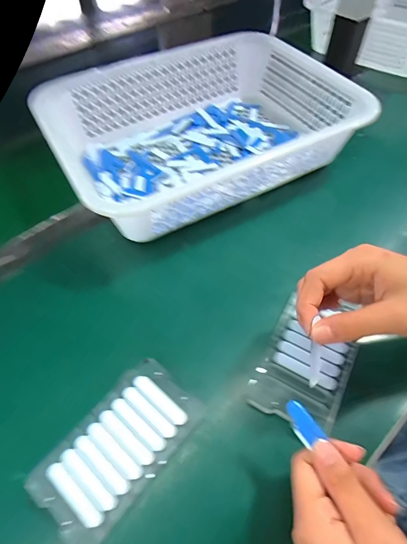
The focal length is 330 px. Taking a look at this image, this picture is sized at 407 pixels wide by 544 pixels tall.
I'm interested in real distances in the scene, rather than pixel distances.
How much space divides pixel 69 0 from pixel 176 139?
38.92 inches

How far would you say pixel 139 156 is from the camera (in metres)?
0.46

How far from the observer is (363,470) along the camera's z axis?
20.7cm

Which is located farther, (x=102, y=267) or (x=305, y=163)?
(x=305, y=163)

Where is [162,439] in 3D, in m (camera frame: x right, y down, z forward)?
(-0.031, 0.127, 0.251)

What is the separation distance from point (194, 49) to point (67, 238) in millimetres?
333

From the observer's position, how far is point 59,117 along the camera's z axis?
0.42 metres

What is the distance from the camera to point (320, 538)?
0.597ft

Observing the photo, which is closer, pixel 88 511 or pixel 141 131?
pixel 88 511

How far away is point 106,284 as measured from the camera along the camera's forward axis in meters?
0.36

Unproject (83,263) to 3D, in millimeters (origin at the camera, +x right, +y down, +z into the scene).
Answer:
(-132, -9, 365)

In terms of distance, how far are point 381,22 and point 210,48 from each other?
0.970 feet

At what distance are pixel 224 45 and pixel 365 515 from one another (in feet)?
1.87

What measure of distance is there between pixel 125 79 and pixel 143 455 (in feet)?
1.49

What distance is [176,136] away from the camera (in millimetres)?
486

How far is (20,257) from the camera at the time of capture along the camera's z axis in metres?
0.36

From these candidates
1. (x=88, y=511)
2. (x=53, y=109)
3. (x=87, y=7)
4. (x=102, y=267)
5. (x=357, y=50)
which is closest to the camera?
(x=88, y=511)

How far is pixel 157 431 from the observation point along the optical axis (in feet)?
0.83

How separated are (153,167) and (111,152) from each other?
0.236 feet

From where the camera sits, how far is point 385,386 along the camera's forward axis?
0.29m

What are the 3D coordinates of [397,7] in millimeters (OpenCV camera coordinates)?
(469, -638, 799)

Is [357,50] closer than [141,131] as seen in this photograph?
No

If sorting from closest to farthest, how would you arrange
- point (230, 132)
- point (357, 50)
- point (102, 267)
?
point (102, 267), point (230, 132), point (357, 50)
